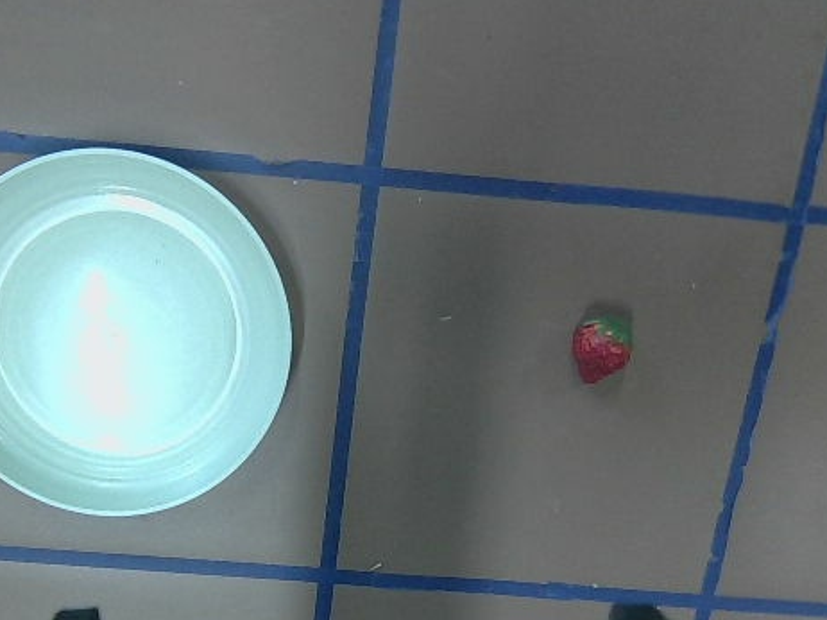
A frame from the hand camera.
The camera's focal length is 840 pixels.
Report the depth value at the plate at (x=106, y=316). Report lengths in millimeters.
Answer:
463 mm
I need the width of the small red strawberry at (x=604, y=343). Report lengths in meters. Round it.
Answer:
0.03 m
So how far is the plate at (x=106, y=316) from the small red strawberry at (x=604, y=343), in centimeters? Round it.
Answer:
27 cm
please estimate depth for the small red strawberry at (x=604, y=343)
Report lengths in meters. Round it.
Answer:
0.45 m
